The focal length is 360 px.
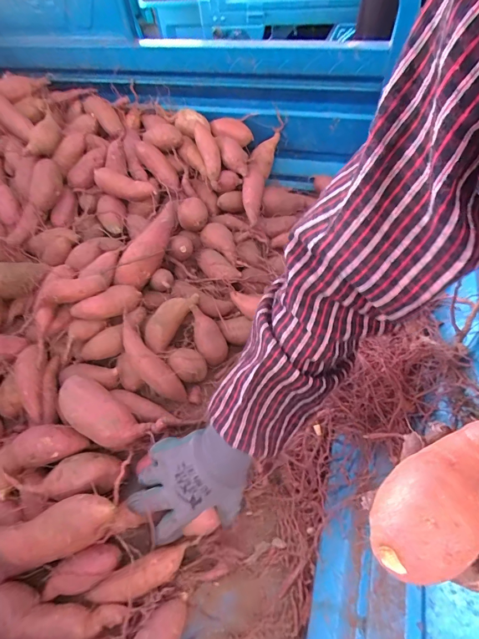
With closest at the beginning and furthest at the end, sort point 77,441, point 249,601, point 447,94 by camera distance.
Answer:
point 447,94, point 249,601, point 77,441

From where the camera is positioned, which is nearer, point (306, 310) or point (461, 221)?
point (461, 221)

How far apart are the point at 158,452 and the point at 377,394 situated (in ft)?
0.905

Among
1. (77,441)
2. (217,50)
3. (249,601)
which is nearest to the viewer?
(249,601)

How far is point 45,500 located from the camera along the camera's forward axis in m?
0.451

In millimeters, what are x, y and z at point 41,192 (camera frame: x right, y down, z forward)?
(-356, -228, 646)

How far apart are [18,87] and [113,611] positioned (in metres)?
0.889

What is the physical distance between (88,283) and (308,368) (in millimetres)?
393

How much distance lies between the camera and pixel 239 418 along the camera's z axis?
0.348 m

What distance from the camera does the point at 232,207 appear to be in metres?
0.710

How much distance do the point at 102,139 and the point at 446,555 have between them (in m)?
0.808

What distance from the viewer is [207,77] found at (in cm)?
69.3

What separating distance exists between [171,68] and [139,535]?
0.787m

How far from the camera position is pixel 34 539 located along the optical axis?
41.3 cm

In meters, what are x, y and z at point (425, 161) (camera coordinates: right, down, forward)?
(0.106, -0.090, 0.206)

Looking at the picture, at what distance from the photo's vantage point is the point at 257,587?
16.75 inches

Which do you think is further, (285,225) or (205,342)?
(285,225)

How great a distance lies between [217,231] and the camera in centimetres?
65.5

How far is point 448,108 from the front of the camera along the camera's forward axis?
0.171 m

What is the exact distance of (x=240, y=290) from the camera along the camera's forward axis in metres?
0.628

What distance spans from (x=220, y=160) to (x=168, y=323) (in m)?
0.336

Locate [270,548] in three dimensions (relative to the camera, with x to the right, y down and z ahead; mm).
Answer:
(39, 282, 444)

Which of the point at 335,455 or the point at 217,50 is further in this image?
the point at 217,50
